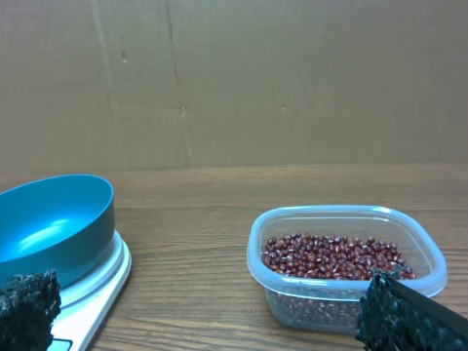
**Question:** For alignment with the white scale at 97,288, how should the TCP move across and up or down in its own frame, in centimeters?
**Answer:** Move the gripper 12.3cm to the left and 17.1cm down.

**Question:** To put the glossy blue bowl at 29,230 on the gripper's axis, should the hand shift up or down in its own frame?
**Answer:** Move the gripper down.

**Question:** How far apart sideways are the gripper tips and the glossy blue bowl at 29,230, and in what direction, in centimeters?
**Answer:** Estimate: 23.2cm to the left.

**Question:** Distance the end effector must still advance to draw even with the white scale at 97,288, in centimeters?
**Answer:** 17.5cm from the fingertips.

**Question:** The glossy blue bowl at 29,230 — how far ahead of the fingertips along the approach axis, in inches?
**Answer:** About 10.0in, forward only.

